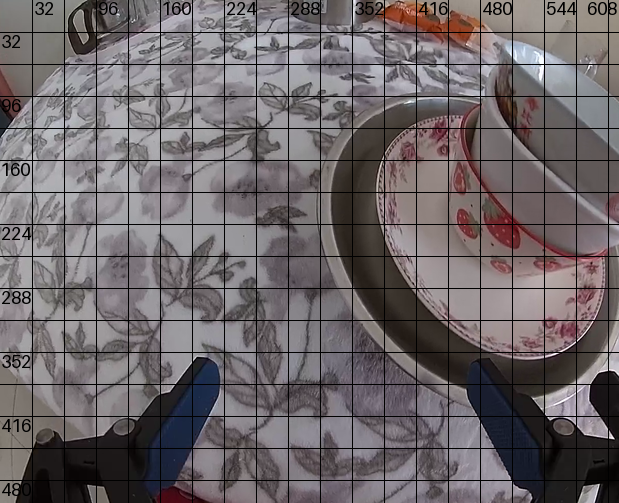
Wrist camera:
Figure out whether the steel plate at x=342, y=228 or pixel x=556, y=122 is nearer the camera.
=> Pixel x=556, y=122
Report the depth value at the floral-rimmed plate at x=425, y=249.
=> Approximately 18 centimetres
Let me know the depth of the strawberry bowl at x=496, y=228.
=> Approximately 13 centimetres
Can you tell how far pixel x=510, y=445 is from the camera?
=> Approximately 6 centimetres
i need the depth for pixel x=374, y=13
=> Approximately 38 centimetres
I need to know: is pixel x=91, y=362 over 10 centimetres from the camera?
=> Yes
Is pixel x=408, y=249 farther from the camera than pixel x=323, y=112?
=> No
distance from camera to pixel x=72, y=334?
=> Approximately 20 centimetres
